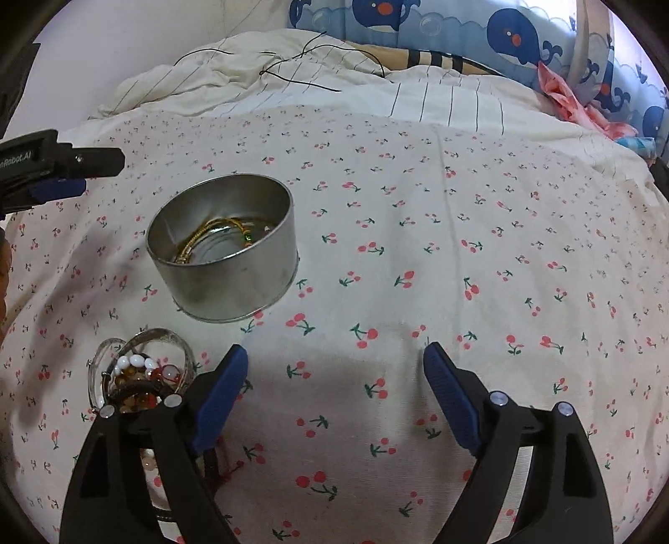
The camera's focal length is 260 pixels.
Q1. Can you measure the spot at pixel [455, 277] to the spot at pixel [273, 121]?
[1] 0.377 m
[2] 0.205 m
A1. [1] 0.377 m

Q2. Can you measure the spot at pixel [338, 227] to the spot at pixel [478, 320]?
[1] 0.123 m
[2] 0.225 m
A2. [1] 0.123 m

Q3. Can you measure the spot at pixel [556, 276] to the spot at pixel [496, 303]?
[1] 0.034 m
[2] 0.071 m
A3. [2] 0.071 m

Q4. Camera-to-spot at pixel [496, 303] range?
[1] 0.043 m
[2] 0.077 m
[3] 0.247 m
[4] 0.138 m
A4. [4] 0.138 m

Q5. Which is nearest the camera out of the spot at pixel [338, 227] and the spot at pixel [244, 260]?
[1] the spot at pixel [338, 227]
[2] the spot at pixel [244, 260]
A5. [2] the spot at pixel [244, 260]

